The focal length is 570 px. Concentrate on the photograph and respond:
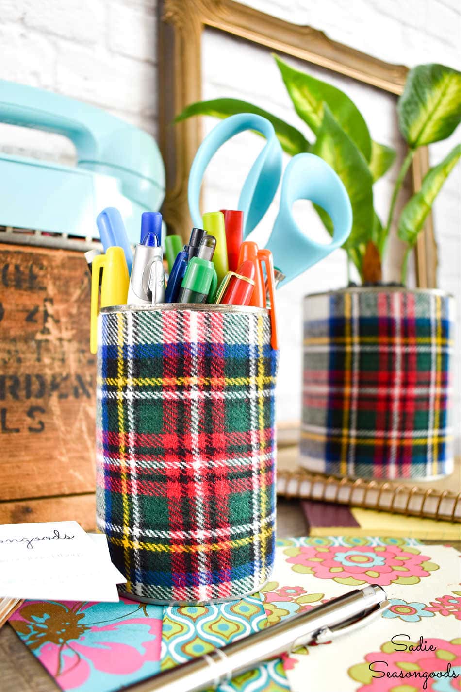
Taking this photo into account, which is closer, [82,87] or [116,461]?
[116,461]

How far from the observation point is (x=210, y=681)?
21cm

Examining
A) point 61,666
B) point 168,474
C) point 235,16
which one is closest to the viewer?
point 61,666

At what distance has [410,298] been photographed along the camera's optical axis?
1.59 ft

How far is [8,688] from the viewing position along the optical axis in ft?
0.71

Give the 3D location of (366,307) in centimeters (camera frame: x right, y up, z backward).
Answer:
(12, 3, -49)

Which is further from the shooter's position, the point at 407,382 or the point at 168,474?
the point at 407,382

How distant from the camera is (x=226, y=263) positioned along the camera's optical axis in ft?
1.03

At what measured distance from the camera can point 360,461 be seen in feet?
1.61

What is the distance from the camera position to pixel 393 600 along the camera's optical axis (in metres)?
0.30

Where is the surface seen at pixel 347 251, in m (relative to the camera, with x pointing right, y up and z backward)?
(0.11, 0.09, -0.55)

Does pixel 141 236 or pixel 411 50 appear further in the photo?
pixel 411 50

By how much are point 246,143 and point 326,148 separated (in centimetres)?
19

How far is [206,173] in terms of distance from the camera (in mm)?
627

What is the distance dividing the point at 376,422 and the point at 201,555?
25cm

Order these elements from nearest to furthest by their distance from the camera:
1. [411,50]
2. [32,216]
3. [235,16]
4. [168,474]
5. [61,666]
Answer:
[61,666] → [168,474] → [32,216] → [235,16] → [411,50]

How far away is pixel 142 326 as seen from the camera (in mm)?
281

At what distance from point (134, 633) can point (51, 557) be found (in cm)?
5

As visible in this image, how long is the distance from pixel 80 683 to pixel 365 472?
32 centimetres

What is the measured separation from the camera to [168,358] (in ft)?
0.91

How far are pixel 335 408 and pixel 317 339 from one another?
7cm

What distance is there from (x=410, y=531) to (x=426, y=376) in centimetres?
14

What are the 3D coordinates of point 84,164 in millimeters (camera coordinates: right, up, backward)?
(-116, 143, -451)
